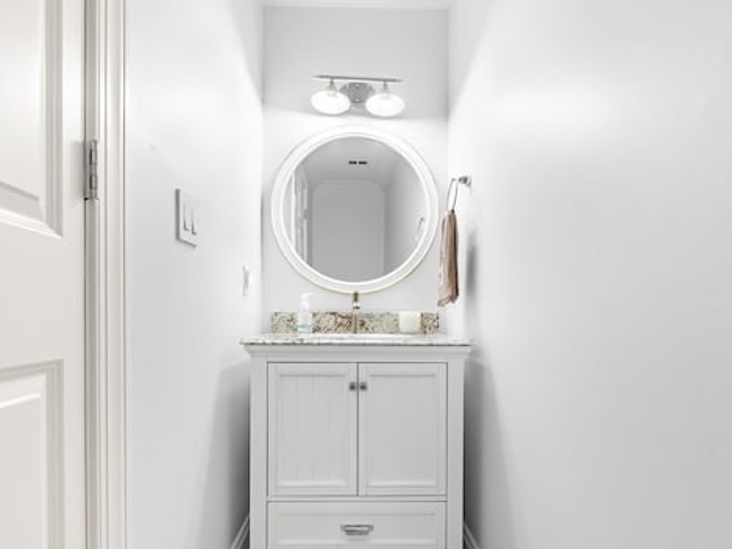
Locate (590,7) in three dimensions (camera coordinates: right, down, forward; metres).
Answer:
(0.43, -0.52, 1.01)

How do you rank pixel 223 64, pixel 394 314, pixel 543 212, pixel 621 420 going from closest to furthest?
pixel 621 420 → pixel 543 212 → pixel 223 64 → pixel 394 314

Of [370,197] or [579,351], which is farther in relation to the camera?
[370,197]

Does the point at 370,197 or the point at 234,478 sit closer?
the point at 234,478

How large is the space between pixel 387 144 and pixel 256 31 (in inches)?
30.1

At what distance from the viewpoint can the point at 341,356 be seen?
174cm

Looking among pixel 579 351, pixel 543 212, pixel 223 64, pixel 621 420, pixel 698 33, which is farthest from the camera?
pixel 223 64

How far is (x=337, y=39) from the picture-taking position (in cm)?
244

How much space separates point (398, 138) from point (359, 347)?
1.15 m

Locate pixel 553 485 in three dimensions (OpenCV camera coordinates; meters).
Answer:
(0.42, 0.47, 1.16)

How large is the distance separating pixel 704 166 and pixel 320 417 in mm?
1342

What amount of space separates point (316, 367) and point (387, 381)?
0.25 m

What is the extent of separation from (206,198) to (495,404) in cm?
108

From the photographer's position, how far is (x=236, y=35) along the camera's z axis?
1.82m

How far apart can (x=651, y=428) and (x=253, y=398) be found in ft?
4.02

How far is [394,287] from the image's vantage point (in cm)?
242

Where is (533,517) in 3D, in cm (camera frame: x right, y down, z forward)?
(41, 60, 128)

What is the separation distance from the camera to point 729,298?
25.9 inches

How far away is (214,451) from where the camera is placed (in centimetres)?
154

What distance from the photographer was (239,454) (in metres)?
1.92

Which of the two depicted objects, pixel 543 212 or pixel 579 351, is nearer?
pixel 579 351

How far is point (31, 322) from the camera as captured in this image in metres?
0.65

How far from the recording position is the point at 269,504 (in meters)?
1.68
